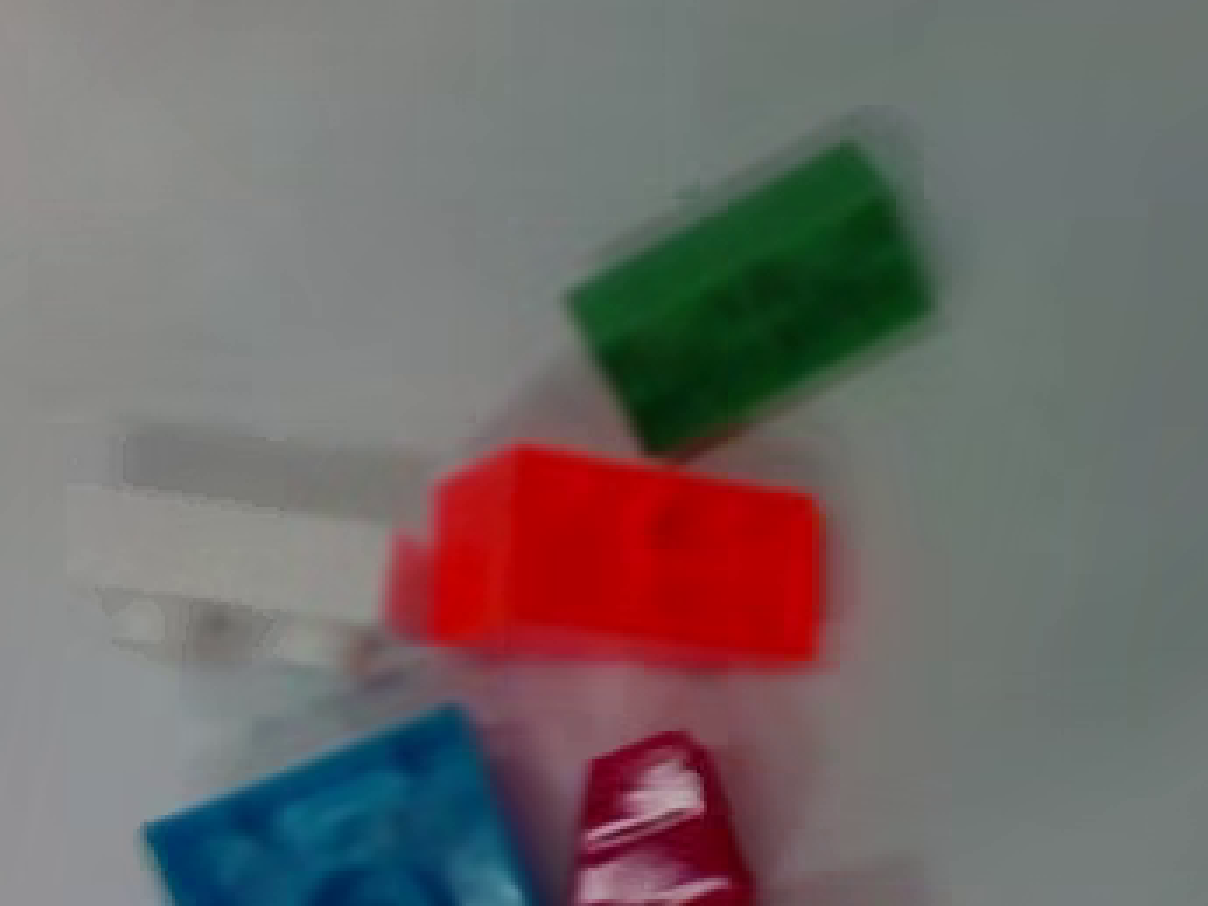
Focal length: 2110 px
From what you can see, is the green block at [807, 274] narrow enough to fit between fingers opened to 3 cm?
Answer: Yep
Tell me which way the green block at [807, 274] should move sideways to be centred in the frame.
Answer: Left
